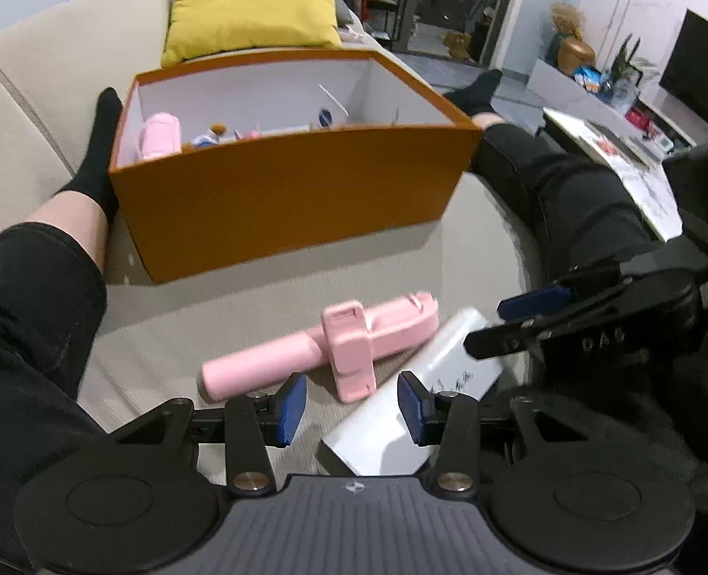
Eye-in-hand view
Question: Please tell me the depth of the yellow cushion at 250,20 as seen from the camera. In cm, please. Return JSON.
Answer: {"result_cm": 61}

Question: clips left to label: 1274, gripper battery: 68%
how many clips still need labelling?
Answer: there are 1274 clips left to label.

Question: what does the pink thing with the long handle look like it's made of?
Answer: it looks like it's made of smooth plastic.

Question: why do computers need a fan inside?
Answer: a fan moves hot air away so the parts don't overheat.

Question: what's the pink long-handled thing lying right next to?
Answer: a flat white box

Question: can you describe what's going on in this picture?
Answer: someone in dark trousers and black socks is sitting with their legs spread on a beige sofa, with an open orange-brown box of small items between their feet. a pink object and a flat white box lie in front of it, and black grippers with blue tips reach in from the bottom and the right. behind them there's a yellow cushion and a bright room with a pale table and some plants.

